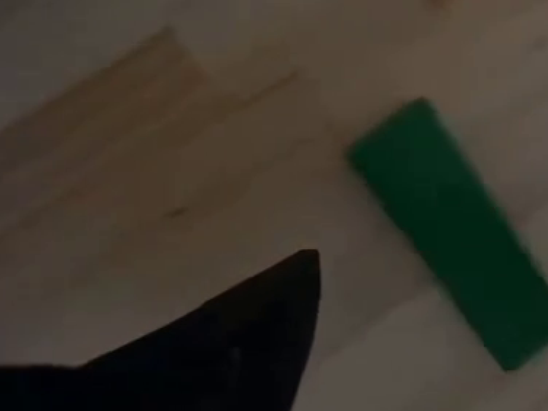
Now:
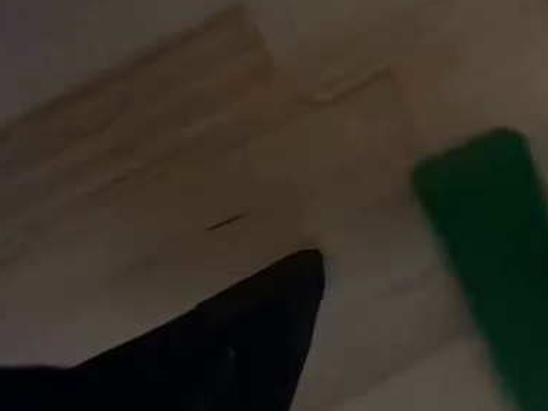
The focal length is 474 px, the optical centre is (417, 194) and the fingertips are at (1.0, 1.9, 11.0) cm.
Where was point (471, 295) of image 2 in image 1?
[416, 248]
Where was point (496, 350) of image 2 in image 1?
[457, 296]
